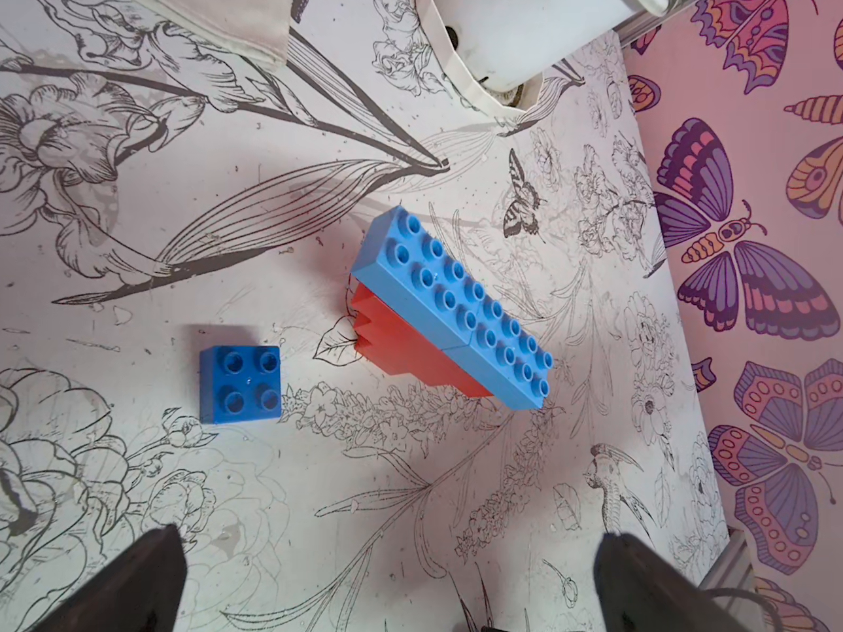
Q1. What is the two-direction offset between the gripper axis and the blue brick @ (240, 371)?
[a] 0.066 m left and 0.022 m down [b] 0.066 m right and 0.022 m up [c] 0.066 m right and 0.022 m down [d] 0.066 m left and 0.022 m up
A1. a

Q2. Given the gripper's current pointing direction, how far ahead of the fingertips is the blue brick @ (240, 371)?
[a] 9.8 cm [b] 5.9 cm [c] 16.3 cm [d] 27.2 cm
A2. a

